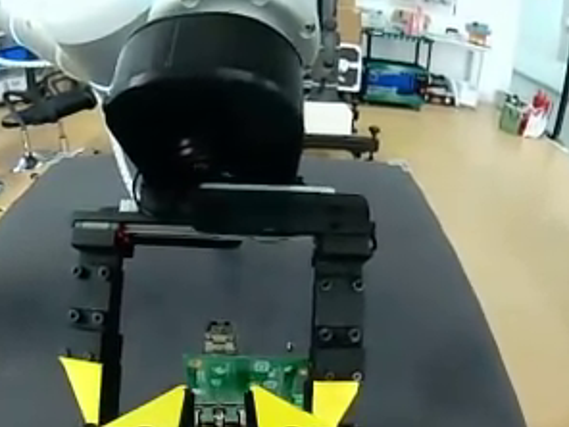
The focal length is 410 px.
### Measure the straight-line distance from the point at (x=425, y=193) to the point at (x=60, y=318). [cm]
216.4

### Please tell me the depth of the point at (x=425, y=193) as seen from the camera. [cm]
225.0

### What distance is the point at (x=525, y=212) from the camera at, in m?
2.151

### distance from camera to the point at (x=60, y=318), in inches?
14.8

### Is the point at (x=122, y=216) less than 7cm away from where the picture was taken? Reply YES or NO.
NO.

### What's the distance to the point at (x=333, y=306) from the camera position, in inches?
6.3

